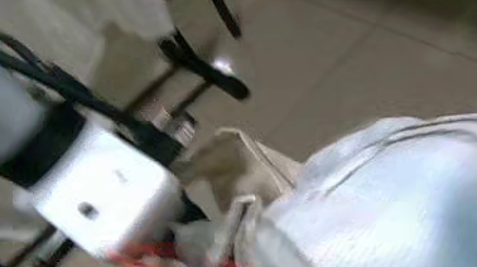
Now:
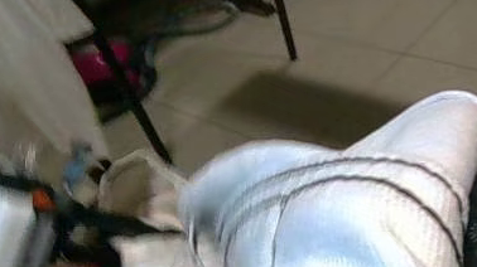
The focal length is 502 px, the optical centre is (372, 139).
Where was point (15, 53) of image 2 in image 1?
out of view
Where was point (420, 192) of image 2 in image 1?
moved
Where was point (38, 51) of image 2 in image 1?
out of view
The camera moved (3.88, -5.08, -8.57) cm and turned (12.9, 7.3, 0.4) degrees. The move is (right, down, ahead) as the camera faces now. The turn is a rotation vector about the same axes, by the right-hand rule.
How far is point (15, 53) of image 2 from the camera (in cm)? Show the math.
Same point in image 1: out of view, so can't triangulate
Depth by eye ≈ 100.5 cm
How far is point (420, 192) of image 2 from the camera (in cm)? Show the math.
Same point in image 1: it moved, so can't triangulate
Depth by eye ≈ 6.4 cm
